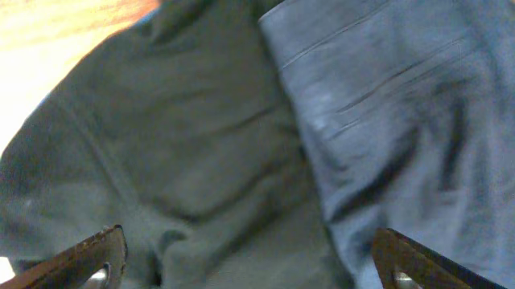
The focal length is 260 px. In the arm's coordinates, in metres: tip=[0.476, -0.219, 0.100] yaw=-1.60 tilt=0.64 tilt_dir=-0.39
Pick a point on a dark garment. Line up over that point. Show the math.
Dark garment: at (396, 67)
Going straight down, the gripper lands at: (224, 215)
Gap right in the picture: about 0.132 m
Gap up in the picture: about 0.114 m
Picture right, in the arm's axes = (cos(yaw), sin(yaw)) = (cos(-1.60), sin(-1.60)) = (-0.029, -1.000)
Picture up, in the arm's axes = (-sin(yaw), cos(yaw)) = (1.000, -0.029)
Move = gap right * picture right + gap up * picture up = 0.132 * (-0.029, -1.000) + 0.114 * (1.000, -0.029) = (0.110, -0.135) m
New position = tip + move = (0.476, -0.219) + (0.110, -0.135) = (0.586, -0.354) m
Length of the move = sqrt(0.110^2 + (-0.135)^2) = 0.174 m
Lined up before moving (within 0.02 m)? 0.174 >= 0.02, so no
